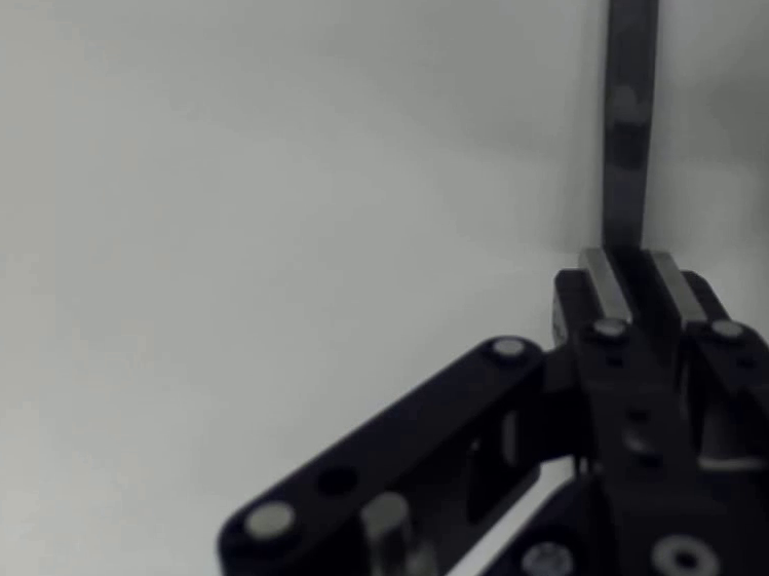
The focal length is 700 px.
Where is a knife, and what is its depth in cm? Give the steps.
Location: (632, 37)
Edges: (603, 66), (655, 69)
Span in the image = sqrt((655 - 603)**2 + (69 - 66)**2) = 52 px
True span ~ 1.2 cm
Depth = focal length * true span / span in the image = 700 * 1.2 / 52 = 16.2 cm
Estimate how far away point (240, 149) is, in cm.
17.4
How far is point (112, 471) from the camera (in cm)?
19.0
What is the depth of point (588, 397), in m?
0.099
